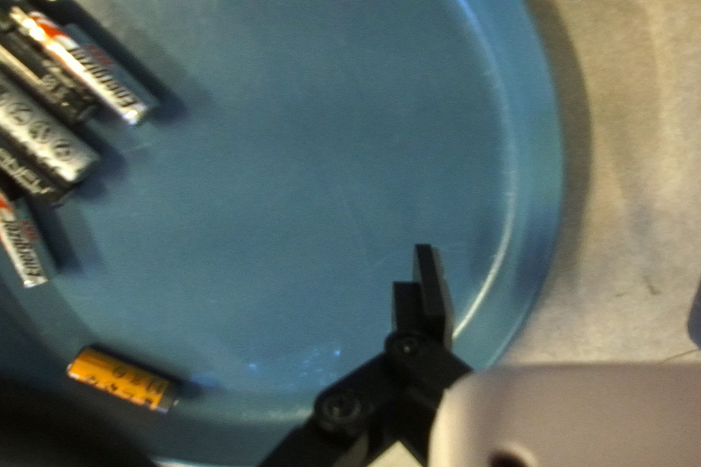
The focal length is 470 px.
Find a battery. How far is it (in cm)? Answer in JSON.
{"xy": [116, 377], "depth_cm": 21.4}
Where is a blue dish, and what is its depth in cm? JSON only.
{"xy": [350, 140], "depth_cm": 17.6}
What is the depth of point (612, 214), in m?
0.187
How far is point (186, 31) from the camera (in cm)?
16.2
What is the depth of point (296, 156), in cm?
17.9
